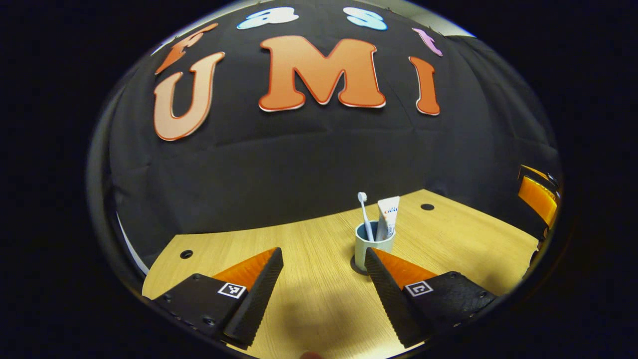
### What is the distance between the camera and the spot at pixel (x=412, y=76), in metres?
Around 0.401 m.

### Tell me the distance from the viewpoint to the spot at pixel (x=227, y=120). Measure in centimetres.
Somewhere near 33.0 cm.

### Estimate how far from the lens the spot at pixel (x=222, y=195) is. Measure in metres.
Depth: 0.389 m.

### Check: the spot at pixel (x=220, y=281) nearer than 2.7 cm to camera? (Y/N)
N

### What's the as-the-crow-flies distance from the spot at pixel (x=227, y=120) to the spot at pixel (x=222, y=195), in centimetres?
roughly 23.4 cm

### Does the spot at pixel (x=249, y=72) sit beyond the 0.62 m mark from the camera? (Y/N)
N

